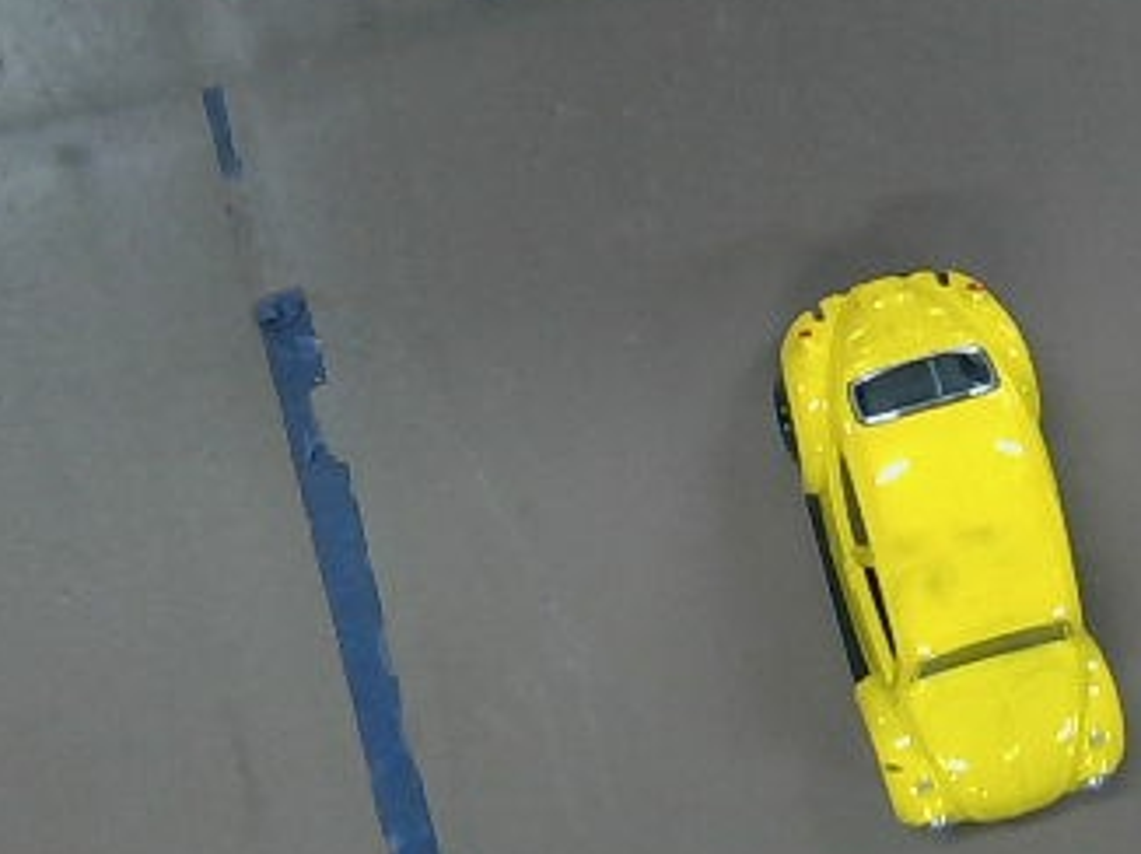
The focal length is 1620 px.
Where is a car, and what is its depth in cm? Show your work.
Pixel: (904, 372)
Edges: (872, 278), (1024, 813)
Size in pixels = √((1024 - 872)² + (813 - 278)²) = 556 px
Physical size ≈ 10.6 cm
Depth = focal length · physical size / size in pixels = 1620 · 10.6 / 556 = 30.9 cm
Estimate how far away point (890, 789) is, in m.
0.312
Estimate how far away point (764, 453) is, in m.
0.325
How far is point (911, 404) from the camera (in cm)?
29.3
